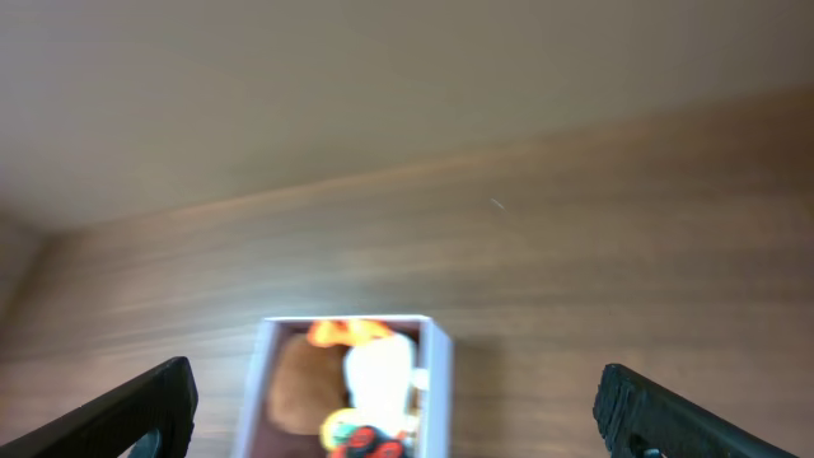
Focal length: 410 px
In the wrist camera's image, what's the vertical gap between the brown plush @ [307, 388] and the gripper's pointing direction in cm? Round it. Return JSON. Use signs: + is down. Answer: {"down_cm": 26}
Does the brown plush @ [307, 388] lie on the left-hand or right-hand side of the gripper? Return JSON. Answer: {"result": "left"}
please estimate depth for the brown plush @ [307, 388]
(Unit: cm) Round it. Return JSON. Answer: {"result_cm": 42}
